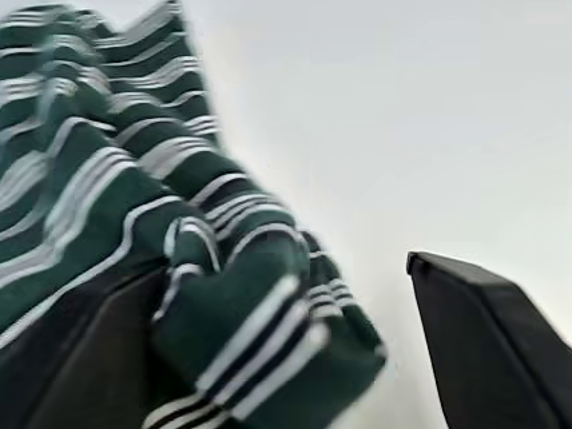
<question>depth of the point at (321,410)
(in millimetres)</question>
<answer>80 mm</answer>
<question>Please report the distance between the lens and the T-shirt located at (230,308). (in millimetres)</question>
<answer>80 mm</answer>
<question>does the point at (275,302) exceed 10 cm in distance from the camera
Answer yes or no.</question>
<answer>no</answer>
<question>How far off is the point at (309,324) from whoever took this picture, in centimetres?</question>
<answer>7.8 cm</answer>
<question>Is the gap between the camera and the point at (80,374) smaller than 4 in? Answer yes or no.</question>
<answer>yes</answer>
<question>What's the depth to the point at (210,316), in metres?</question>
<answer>0.079 m</answer>
